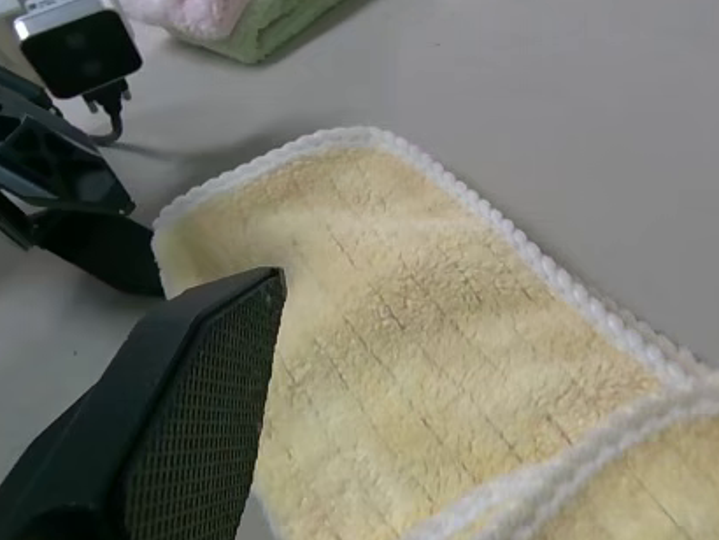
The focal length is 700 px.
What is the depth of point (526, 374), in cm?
20.1
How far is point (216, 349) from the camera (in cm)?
7.6
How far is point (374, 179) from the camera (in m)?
0.291
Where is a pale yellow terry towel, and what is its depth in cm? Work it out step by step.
Position in the image: (479, 426)
Edge pixels: (269, 516), (685, 352)
Span in the image = √((685 - 269)² + (516 - 352)²) = 447 px
True span ≈ 12.7 cm
Depth = focal length · true span / span in the image = 700 · 12.7 / 447 = 19.9 cm
